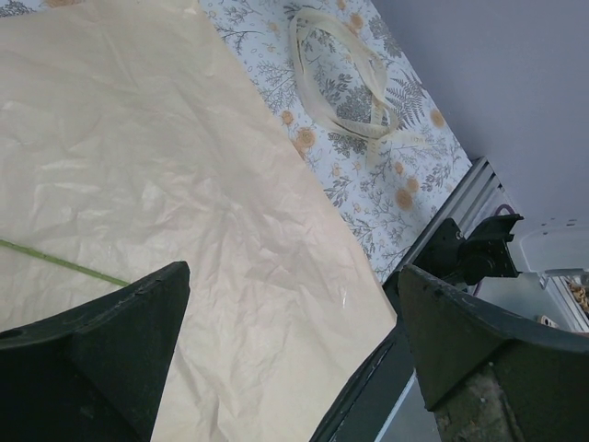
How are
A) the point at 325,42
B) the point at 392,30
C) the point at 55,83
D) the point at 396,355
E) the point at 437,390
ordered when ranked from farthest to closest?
the point at 392,30 → the point at 325,42 → the point at 396,355 → the point at 55,83 → the point at 437,390

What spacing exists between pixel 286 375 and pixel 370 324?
0.143 m

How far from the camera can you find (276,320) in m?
0.432

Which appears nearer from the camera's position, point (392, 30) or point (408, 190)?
point (408, 190)

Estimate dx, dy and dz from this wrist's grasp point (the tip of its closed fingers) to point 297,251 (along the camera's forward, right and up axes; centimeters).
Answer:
(31.8, 0.4, -1.6)

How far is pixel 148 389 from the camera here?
0.109 meters

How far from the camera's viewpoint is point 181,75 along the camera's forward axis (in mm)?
436

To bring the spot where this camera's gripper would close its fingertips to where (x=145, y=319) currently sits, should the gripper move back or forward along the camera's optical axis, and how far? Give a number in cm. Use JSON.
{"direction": "back", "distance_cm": 4.2}

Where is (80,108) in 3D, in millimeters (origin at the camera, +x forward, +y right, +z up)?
(368, -223, 120)

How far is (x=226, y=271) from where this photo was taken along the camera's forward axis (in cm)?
41.5

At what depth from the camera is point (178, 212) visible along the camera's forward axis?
399 mm

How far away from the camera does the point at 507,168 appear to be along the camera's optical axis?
0.756 meters

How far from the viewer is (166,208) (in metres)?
0.393

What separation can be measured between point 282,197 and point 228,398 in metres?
0.246

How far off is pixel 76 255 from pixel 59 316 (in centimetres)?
29.2

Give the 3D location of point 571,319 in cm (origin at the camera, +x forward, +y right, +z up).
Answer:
(81.3, 63.0, -21.7)

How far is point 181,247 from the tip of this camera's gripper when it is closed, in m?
0.273

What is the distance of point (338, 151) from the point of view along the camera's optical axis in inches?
21.56

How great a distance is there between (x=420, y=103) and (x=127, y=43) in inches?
20.19

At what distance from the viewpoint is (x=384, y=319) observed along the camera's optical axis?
51.3 cm

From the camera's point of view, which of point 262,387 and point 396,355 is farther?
point 396,355

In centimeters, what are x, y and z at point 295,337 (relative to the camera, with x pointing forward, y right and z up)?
(44.0, 0.0, -13.9)

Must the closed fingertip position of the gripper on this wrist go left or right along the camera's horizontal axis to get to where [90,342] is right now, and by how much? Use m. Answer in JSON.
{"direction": "left", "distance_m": 0.043}

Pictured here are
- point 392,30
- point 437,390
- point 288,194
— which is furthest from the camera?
point 392,30

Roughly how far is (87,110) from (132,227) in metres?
0.131

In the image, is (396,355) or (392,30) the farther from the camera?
(392,30)

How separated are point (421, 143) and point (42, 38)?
57.5 cm
